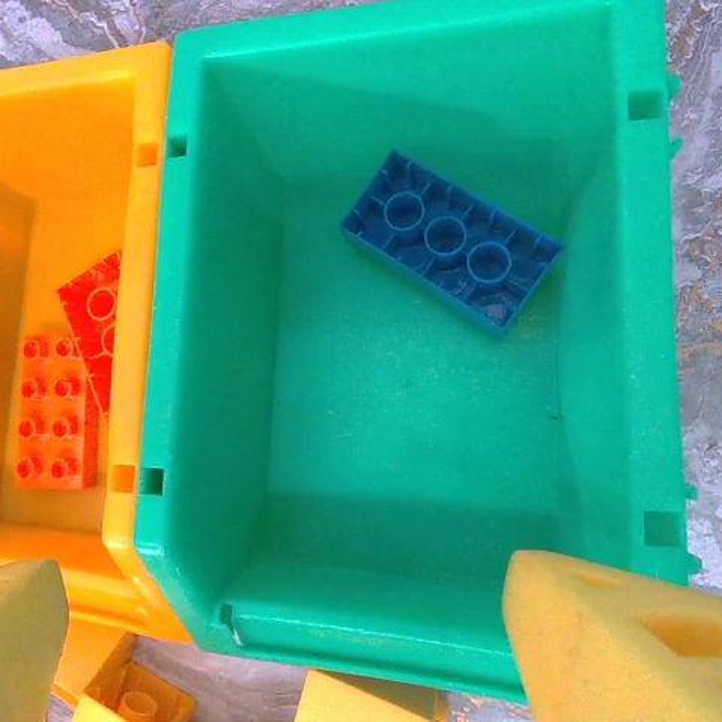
Operator: Which side of centre would the blue brick located at 482,259 appear on in a copy of this photo wrongly mirrored left-to-right twice, left or right?
Robot: right
Operator: If this photo were printed on thin paper and viewed from the front, which side would the blue brick located at 482,259 be on, right or left?
Robot: right
